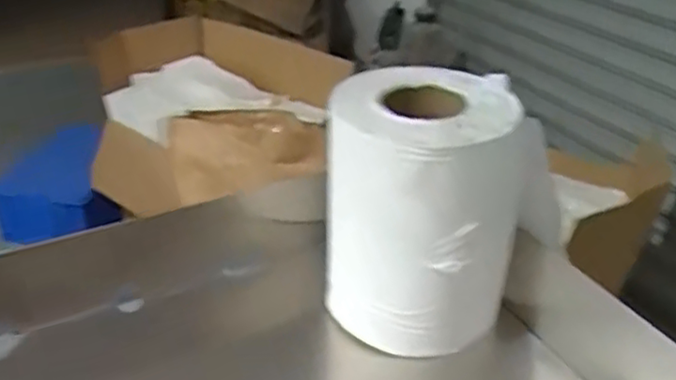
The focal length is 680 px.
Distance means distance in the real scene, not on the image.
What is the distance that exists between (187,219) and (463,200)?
30.0cm

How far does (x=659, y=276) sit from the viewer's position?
1.936m

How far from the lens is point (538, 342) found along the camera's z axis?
696 mm

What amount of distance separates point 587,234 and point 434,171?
79.1 cm

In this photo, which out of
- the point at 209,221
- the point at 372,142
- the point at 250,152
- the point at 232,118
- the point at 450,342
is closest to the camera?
the point at 372,142

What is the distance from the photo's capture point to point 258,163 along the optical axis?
1.362 metres

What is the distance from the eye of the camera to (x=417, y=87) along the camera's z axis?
2.055 ft

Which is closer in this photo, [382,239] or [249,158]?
[382,239]

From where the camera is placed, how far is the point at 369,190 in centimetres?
58.7

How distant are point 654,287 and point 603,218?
0.871 metres

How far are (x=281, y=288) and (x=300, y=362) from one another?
9.9 cm

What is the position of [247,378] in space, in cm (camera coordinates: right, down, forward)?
(-10.7, 22.3, 80.1)

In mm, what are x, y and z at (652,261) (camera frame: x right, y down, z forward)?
(897, 202, 1928)

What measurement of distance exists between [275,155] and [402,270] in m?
0.789

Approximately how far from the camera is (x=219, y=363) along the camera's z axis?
77.9 cm

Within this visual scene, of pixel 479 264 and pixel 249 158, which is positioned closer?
pixel 479 264

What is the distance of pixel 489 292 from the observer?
64.4 centimetres

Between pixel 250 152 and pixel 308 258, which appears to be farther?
pixel 250 152

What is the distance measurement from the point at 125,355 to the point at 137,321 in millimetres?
48

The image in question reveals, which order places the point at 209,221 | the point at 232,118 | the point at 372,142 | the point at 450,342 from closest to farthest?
the point at 372,142 → the point at 450,342 → the point at 209,221 → the point at 232,118

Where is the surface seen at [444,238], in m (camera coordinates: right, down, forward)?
(0.092, 0.042, 0.583)

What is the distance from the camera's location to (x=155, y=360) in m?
0.747

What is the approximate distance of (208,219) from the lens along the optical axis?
0.718 metres
